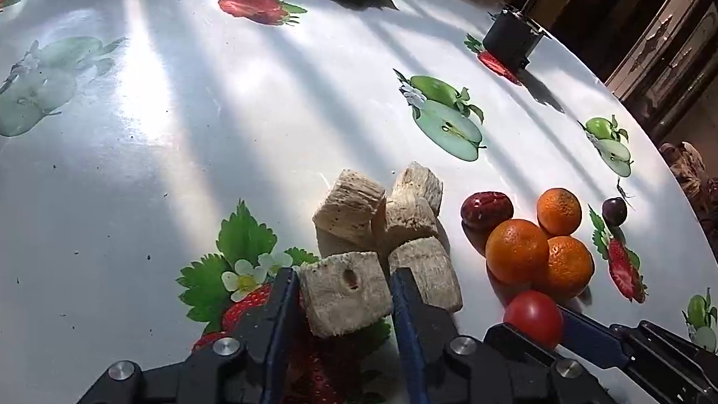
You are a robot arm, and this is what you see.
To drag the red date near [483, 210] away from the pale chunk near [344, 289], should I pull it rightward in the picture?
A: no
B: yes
B
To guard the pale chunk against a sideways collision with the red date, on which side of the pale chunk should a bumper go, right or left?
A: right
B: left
A
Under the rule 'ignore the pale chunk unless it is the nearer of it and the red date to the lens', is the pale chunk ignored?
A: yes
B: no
B
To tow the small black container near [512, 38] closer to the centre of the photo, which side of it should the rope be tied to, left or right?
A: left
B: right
A
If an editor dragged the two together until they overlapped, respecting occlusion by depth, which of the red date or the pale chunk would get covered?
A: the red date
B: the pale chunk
A
